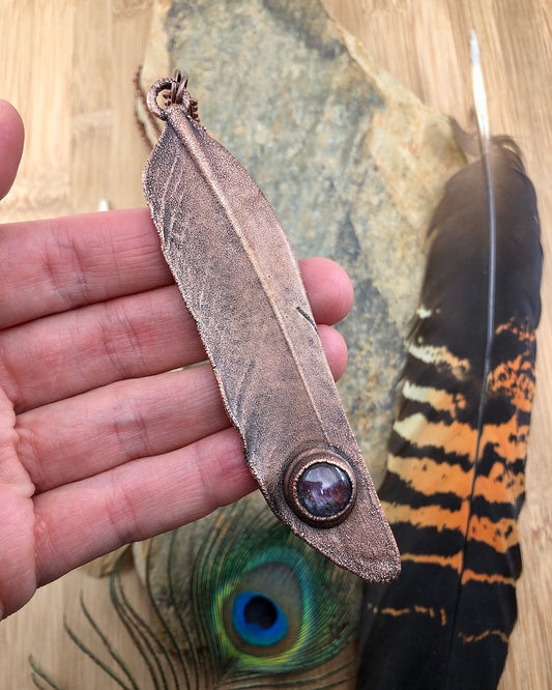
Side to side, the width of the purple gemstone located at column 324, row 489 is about 12 millimeters.
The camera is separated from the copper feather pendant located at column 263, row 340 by 231 millimeters.
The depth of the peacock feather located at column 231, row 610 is 248 millimeters.
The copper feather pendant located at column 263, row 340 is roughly 24 millimeters across.
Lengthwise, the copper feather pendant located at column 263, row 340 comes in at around 123 millimeters.
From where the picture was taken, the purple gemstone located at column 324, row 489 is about 216 millimeters away.
